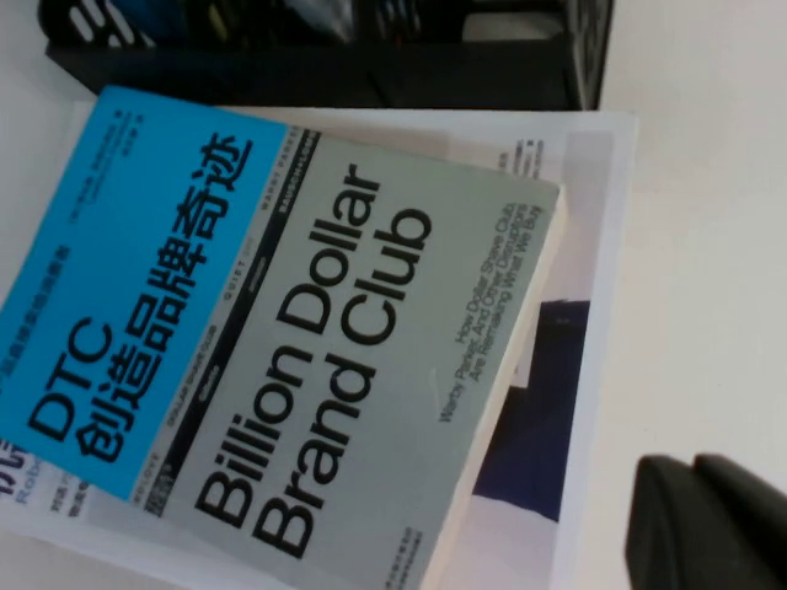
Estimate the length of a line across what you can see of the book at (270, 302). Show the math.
True size: about 16.9 cm
Endpoints: (191, 530), (329, 138)
Apparent size = sqrt((329 - 191)^2 + (530 - 138)^2) = 416 px
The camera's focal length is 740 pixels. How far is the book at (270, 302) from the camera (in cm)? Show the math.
Distance = focal length * true size / apparent size = 740 * 16.9 / 416 = 30.1 cm
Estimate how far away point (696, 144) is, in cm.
34.2
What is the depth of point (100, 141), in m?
0.355
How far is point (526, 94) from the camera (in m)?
0.306
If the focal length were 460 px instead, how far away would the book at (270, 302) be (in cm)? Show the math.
Distance = focal length * true size / apparent size = 460 * 16.9 / 416 = 18.7 cm
